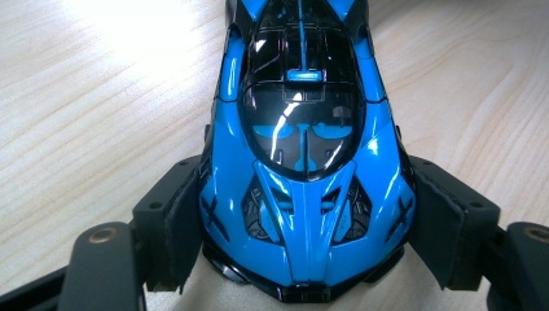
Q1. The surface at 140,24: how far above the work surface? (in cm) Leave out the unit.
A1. 0.0

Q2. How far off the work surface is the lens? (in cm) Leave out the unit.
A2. 10.3

